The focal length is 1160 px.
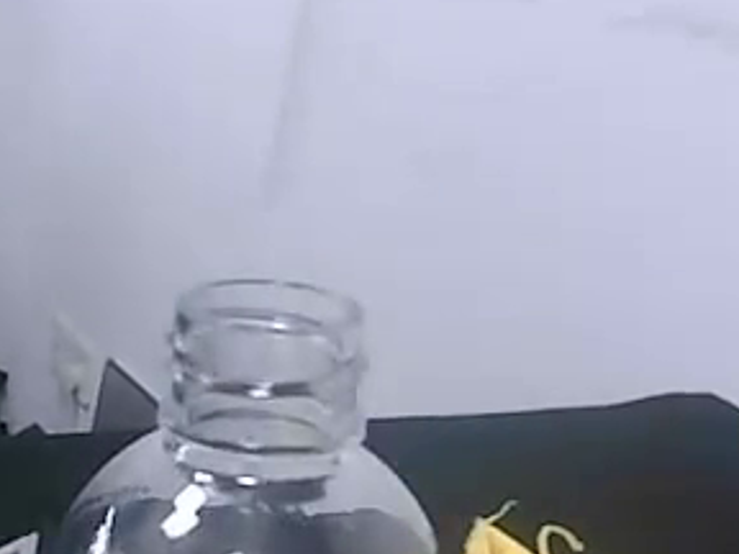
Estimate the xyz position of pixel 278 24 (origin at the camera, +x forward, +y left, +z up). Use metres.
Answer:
(1.156, 0.090, 0.247)

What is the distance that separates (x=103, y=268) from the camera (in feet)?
4.813

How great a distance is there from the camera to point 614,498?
63.8cm

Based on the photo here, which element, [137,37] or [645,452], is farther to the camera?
[137,37]

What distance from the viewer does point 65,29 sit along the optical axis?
151.3cm

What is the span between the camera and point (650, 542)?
0.594 m

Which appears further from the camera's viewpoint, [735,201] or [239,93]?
[239,93]

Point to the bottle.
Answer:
(265, 375)

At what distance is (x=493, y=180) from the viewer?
3.107 feet

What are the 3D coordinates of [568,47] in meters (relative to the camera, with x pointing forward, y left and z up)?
(0.887, -0.141, 0.165)

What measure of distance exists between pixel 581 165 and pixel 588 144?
1.5 cm

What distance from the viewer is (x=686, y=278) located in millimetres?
818

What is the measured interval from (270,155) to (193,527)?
1.076 meters

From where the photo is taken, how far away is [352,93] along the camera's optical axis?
1074 mm

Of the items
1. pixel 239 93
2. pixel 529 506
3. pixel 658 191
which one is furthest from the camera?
pixel 239 93

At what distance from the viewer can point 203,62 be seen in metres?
1.265

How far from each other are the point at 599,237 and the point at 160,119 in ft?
2.083

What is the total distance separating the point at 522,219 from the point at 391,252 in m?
0.151
